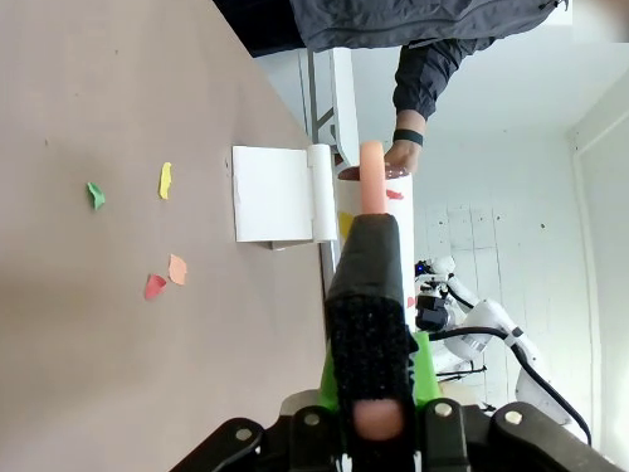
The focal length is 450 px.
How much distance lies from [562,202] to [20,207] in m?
4.57

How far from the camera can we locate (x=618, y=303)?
3.19 metres

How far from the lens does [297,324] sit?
2.209ft

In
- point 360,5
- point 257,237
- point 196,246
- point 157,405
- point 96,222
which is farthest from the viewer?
point 360,5

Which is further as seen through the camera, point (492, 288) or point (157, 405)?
point (492, 288)

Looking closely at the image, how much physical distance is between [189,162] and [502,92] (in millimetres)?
3515

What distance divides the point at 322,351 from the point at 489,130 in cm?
384.6

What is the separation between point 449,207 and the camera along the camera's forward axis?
435.9 centimetres

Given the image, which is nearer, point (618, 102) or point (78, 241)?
point (78, 241)

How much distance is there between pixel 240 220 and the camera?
0.47 metres

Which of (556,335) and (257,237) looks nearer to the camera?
(257,237)

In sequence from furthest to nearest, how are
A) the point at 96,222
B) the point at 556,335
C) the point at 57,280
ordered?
1. the point at 556,335
2. the point at 96,222
3. the point at 57,280

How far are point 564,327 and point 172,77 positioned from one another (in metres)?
4.42

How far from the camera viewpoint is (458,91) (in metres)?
3.37

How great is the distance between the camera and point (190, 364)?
1.114 feet

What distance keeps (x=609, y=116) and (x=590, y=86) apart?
0.34 m

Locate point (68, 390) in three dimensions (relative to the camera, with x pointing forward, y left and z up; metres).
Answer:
(0.203, 0.129, -0.078)

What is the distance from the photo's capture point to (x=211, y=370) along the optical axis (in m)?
0.37

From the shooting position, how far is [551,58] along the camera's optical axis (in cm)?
273.1

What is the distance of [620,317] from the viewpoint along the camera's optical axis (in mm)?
3130

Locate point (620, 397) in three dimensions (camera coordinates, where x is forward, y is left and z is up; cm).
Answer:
(306.2, -257.0, -136.9)

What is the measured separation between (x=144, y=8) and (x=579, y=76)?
349.7 cm

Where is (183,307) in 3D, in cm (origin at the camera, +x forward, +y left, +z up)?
(34.0, 10.3, -5.5)
